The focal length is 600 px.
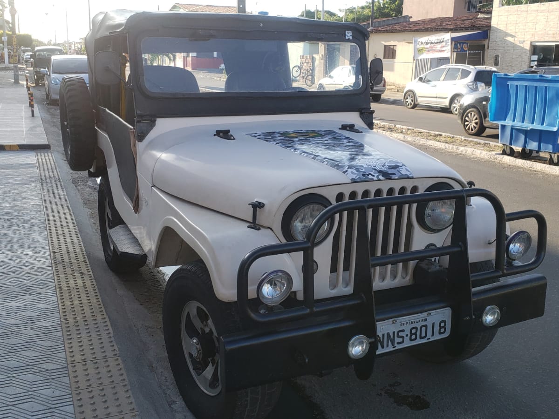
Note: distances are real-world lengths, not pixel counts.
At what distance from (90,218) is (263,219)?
4.87m

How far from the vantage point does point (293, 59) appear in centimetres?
428

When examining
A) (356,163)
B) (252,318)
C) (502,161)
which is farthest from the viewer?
(502,161)

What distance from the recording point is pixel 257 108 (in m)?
4.11

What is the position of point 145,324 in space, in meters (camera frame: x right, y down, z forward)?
(-0.98, 0.84, 4.33)

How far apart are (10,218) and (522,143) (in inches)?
332

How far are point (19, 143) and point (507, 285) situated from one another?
10.3m

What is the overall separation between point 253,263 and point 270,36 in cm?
220

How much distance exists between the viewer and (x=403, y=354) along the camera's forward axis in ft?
12.9

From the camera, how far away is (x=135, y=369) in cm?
363

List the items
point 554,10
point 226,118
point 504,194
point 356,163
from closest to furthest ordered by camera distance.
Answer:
point 356,163
point 226,118
point 504,194
point 554,10

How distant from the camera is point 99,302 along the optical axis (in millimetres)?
4441

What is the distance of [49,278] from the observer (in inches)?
192

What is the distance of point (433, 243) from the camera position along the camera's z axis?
303cm

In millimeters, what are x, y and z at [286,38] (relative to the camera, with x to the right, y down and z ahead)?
(51, -1210, 4227)

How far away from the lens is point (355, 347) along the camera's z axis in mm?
2563

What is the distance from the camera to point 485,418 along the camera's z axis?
10.6 ft

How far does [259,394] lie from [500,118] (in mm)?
9689

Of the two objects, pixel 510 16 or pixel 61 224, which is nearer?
pixel 61 224

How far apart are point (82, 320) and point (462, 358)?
8.36 ft

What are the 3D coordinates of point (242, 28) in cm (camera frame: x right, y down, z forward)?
(-25, -124, 408)

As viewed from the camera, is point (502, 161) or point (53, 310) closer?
point (53, 310)

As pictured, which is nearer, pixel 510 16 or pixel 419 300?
pixel 419 300
